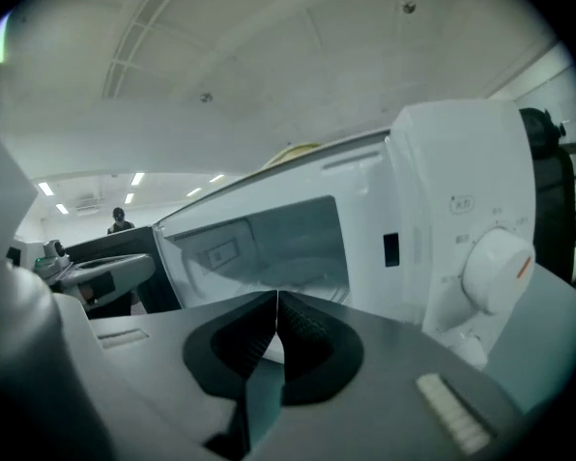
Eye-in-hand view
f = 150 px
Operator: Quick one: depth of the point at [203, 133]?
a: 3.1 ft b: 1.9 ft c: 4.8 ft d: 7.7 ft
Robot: d: 7.7 ft
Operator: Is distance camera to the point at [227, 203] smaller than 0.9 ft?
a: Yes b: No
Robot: a: Yes
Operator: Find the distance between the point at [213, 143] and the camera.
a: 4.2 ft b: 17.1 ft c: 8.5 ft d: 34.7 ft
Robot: c: 8.5 ft
